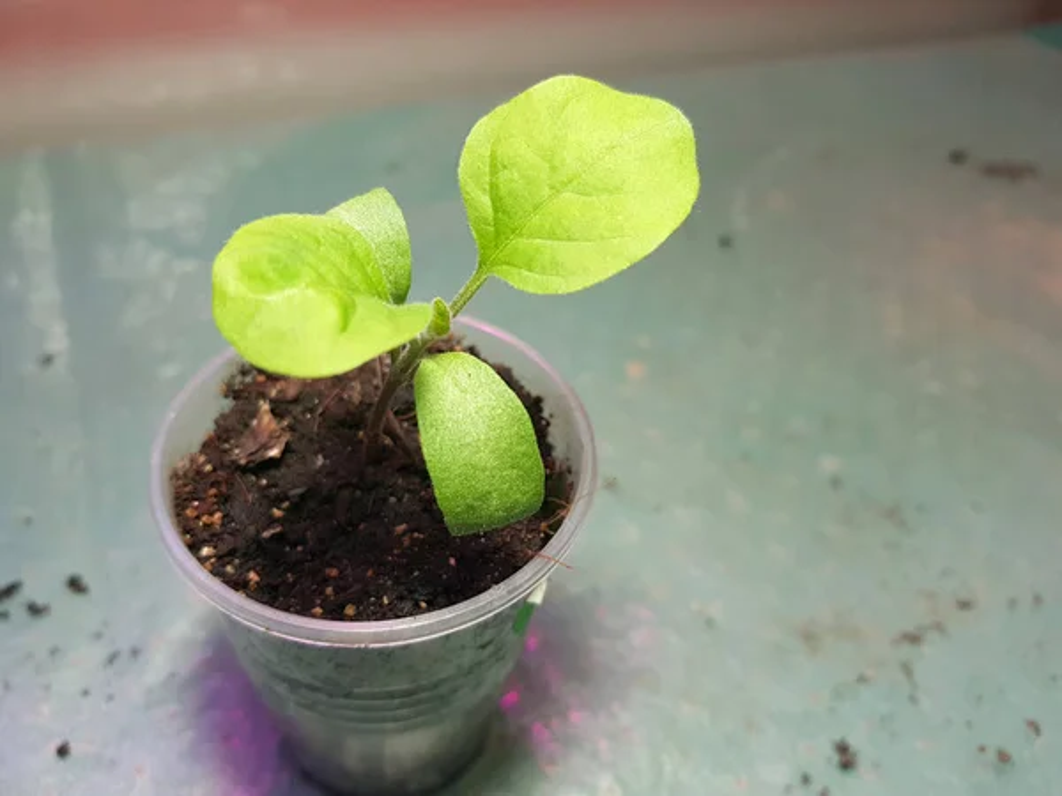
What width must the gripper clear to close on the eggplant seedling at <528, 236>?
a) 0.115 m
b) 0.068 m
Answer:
b)
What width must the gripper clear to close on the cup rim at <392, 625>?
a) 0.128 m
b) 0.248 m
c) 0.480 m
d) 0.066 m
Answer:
d)
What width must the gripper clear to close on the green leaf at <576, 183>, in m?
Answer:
0.030 m
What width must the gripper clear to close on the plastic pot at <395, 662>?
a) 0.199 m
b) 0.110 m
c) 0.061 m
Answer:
c)
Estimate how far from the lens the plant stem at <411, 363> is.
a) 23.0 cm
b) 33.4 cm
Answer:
a)
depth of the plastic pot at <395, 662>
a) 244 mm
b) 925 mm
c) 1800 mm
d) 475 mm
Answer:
a)
